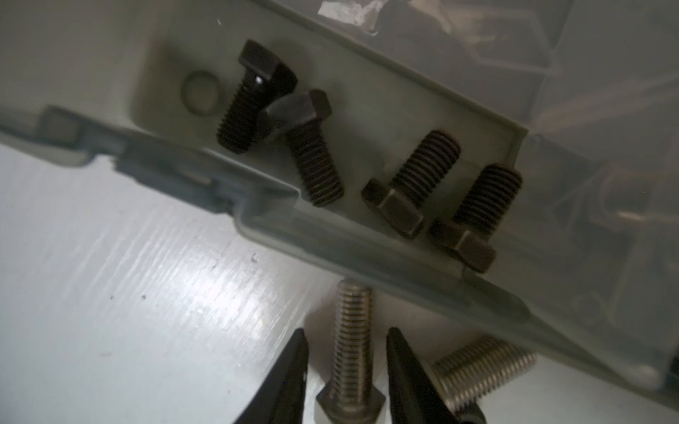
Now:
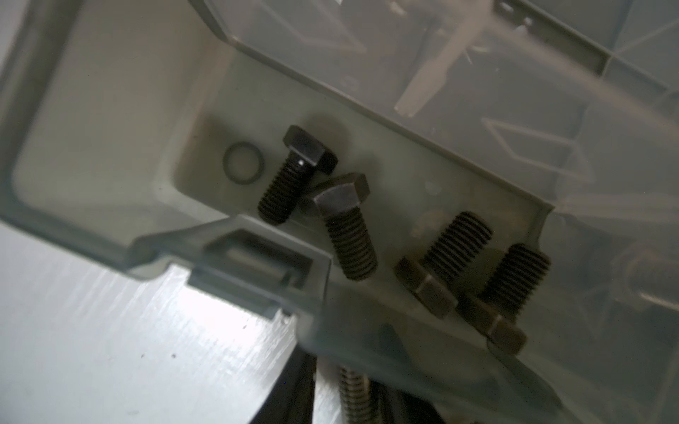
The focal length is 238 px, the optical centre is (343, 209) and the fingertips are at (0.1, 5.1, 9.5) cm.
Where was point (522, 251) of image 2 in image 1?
[494, 169]
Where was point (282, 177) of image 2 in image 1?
[239, 98]
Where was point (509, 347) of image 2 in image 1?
[477, 262]
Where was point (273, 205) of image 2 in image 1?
[233, 130]
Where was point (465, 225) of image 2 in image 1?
[434, 143]
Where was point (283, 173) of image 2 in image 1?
[240, 93]
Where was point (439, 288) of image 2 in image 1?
[402, 201]
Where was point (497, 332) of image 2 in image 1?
[465, 247]
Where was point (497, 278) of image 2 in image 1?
[468, 200]
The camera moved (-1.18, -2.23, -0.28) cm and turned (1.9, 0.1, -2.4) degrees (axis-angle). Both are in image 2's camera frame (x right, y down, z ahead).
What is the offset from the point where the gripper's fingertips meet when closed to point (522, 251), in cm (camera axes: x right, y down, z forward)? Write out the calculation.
Match in image 1: (494, 169)
Lens distortion: small, but non-square pixels can throw off triangulation
Depth by eye ≈ 8.6 cm
Right of the camera = (x − centre x) × depth ÷ focal length = (522 − 343) × 8.6 ÷ 238 = 6.5 cm
Down from the camera = (y − centre y) × depth ÷ focal length = (251 − 209) × 8.6 ÷ 238 = 1.5 cm
Offset = (right, down, depth) − fingertips = (6.5, 1.5, 8.6) − (0.1, 5.1, 9.5) = (6.4, -3.6, -0.9) cm
Is that point where the fingertips would close? no
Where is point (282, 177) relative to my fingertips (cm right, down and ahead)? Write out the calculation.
Match in image 1: (239, 98)
Lens distortion: small
With the camera's turn undone = (239, 98) rotated by (-1.9, -0.1, 2.4) degrees = (245, 103)
Disparity in y = 103 − 177 = -74 px
Pixels from centre = 103 − 209 = -106 px
Depth = (focal length × move down − pixels from centre × move ahead) ÷ disparity = (238 × (-2.23) − (-106) × (-0.28)) ÷ (-74) = (-530.74 − 29.68) ÷ (-74) = -560.42 ÷ (-74) = 7.6 cm
Right of the camera = (x − centre x) × depth ÷ focal length = (282 − 343) × 7.6 ÷ 238 = -1.9 cm
Down from the camera = (y − centre y) × depth ÷ focal length = (177 − 209) × 7.6 ÷ 238 = -1.0 cm
Offset = (right, down, depth) − fingertips = (-1.9, -1.0, 7.6) − (0.1, 5.1, 9.5) = (-2.0, -6.1, -1.9) cm
Is that point where the fingertips would close? no
